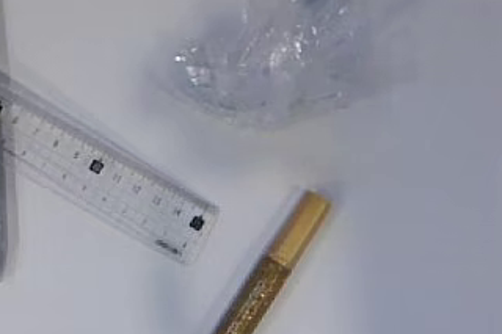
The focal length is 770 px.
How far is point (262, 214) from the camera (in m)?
0.329
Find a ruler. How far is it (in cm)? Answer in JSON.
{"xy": [58, 152], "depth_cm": 33.5}
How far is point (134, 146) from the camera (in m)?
0.338
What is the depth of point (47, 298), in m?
0.345
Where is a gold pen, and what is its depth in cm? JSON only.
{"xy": [232, 333], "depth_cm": 32.1}
